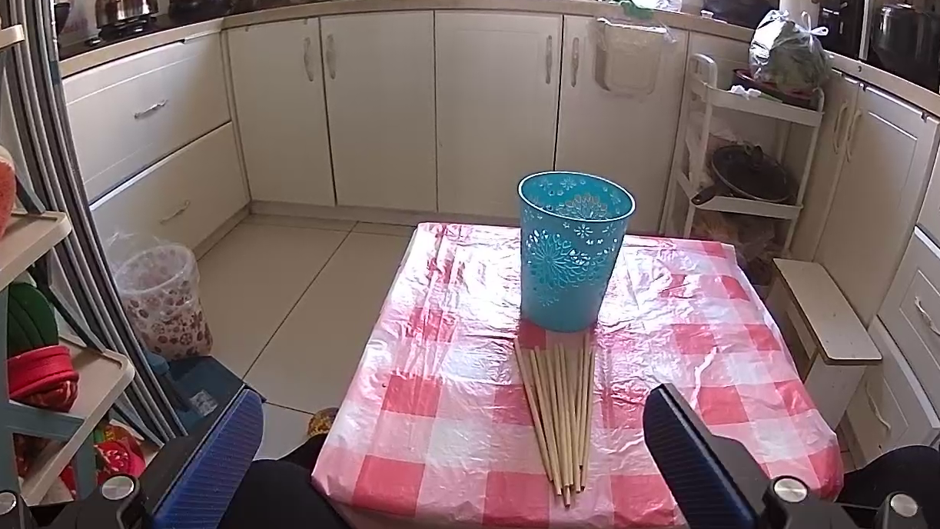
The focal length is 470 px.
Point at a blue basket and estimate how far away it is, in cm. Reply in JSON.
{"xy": [592, 236], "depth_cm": 47.6}
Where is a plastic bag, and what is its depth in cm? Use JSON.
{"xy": [152, 271], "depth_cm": 102.5}
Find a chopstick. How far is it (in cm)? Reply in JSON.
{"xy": [558, 374], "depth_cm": 49.2}
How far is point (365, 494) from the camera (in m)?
0.363
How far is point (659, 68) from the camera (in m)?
1.127
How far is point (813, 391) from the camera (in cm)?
74.9
